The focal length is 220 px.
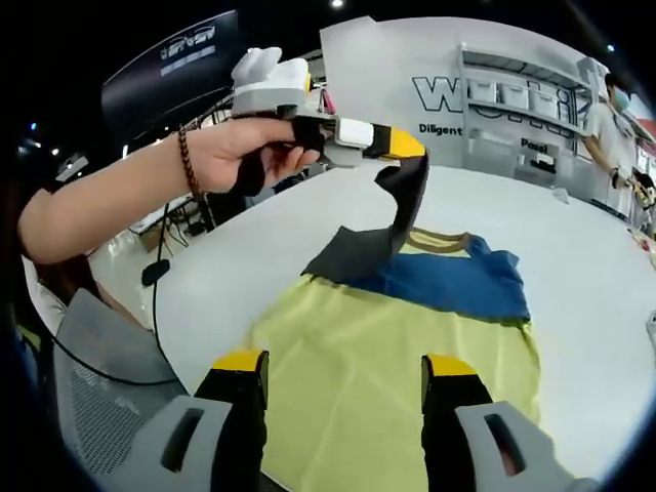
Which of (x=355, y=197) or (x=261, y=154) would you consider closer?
(x=261, y=154)

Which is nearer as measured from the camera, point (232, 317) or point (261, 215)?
point (232, 317)

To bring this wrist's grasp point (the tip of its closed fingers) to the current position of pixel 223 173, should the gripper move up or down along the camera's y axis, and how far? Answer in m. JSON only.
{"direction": "up", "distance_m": 0.123}

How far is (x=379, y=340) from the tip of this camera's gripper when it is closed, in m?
0.111

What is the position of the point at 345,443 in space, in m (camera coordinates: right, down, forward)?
(0.005, 0.160, 0.135)

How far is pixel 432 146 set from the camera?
2.233 m

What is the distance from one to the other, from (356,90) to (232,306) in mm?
2880

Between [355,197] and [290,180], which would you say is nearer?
[355,197]

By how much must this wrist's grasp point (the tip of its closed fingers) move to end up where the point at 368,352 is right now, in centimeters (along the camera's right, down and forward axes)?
(1.9, 4.7, 8.8)

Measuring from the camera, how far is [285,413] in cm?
16.4

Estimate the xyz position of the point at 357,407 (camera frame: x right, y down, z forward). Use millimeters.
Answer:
(16, 139, 165)

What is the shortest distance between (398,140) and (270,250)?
338mm

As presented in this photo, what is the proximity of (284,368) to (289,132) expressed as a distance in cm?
22.9

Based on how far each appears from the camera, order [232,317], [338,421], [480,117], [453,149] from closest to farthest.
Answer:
[338,421] → [232,317] → [480,117] → [453,149]

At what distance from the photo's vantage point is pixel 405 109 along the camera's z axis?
2.107 metres

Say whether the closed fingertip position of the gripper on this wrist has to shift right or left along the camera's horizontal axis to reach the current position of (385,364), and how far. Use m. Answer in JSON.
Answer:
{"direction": "right", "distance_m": 0.036}

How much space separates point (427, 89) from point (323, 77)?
188.7cm

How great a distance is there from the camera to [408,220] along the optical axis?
190 mm

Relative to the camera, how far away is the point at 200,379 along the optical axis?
0.193m

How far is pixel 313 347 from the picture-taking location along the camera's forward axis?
8.99 inches

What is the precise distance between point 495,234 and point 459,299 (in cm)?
23.8

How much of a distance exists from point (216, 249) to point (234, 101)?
1.369ft

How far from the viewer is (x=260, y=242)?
0.466 metres

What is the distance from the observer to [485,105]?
1240 mm

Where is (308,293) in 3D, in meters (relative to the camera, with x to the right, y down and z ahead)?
(-0.045, 0.052, 0.300)

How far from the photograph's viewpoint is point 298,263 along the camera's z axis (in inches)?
14.77

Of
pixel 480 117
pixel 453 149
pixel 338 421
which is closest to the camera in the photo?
pixel 338 421
